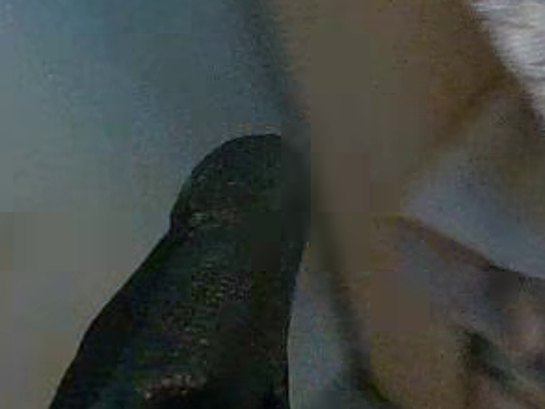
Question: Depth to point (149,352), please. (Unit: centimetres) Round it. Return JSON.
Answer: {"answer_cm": 7}

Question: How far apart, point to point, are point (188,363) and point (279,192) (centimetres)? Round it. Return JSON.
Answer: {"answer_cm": 3}

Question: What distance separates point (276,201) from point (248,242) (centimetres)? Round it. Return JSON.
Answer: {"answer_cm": 1}

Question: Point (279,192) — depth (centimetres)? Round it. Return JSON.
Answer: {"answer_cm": 9}

